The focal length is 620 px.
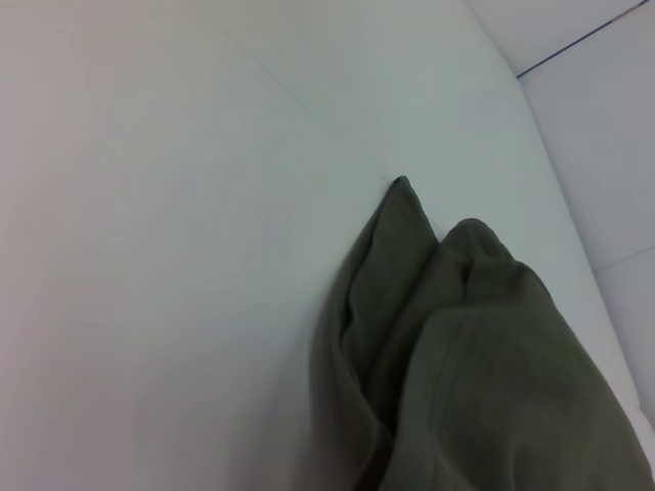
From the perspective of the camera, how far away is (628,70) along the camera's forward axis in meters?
0.967

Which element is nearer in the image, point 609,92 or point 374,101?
point 374,101

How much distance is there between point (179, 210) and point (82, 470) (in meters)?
0.092

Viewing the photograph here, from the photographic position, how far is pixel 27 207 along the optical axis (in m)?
0.160

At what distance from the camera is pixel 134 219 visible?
0.189m

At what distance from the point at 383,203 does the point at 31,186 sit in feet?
0.717

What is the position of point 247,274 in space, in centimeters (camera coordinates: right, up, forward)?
(-2.6, -0.9, 22.2)

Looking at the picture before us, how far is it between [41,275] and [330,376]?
0.383 ft

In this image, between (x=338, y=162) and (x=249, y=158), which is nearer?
(x=249, y=158)

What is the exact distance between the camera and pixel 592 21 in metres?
1.015

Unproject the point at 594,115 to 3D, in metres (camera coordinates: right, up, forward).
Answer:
(0.424, 0.209, 0.975)

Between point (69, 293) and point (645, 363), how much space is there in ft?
2.563

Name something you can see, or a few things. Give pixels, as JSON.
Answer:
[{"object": "shirt", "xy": [481, 369]}]

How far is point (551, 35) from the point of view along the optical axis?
102.6 centimetres

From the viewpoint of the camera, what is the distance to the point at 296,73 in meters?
0.335

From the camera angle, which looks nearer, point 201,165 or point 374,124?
point 201,165

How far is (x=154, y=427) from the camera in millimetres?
161

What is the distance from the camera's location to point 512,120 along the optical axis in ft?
2.817
